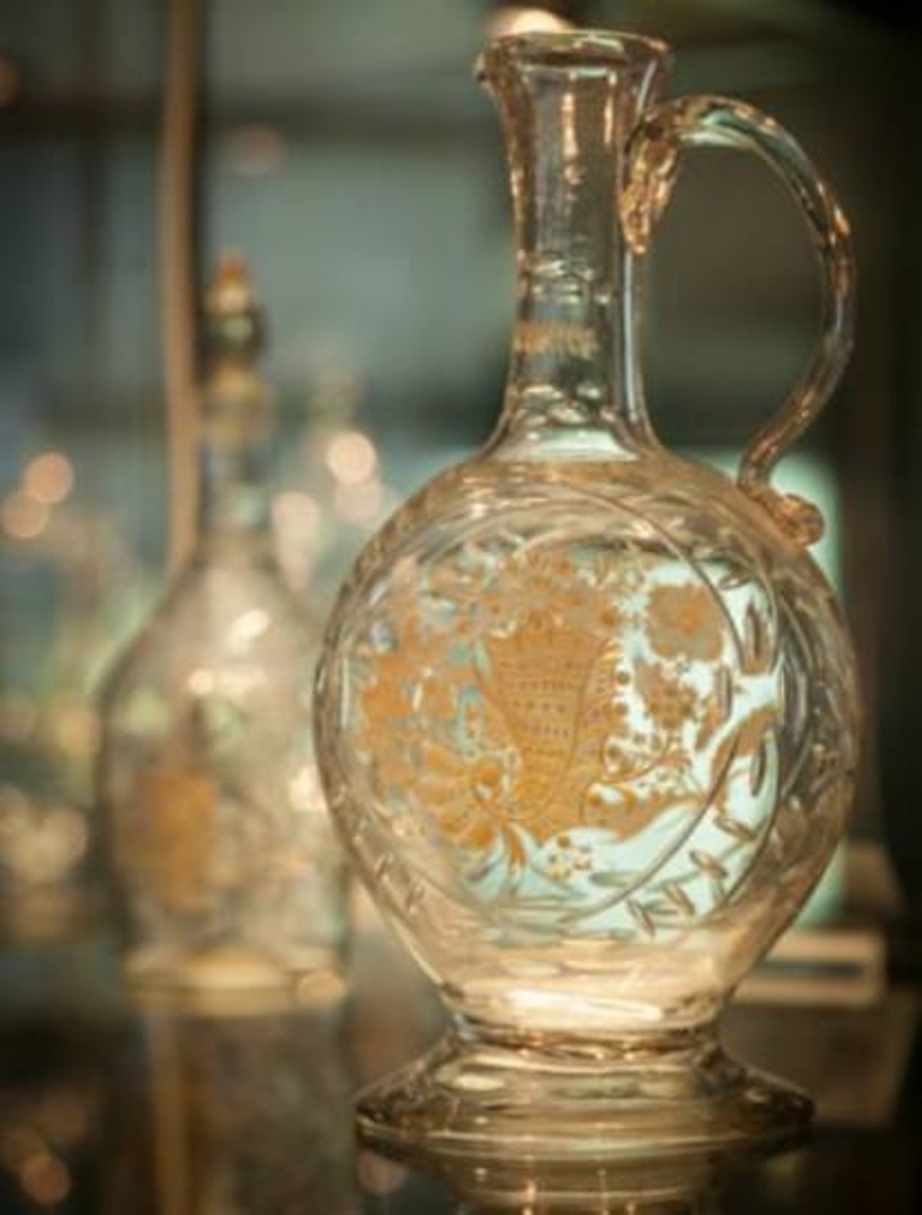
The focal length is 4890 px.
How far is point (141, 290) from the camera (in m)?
1.882
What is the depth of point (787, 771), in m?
1.189
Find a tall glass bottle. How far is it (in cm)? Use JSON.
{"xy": [226, 726], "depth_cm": 148.8}
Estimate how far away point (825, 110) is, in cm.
174.6
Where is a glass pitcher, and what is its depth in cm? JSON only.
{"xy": [593, 673], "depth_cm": 117.8}
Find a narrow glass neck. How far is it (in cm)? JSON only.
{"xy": [571, 243], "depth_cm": 123.1}
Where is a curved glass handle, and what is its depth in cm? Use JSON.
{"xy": [825, 234], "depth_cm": 123.4}
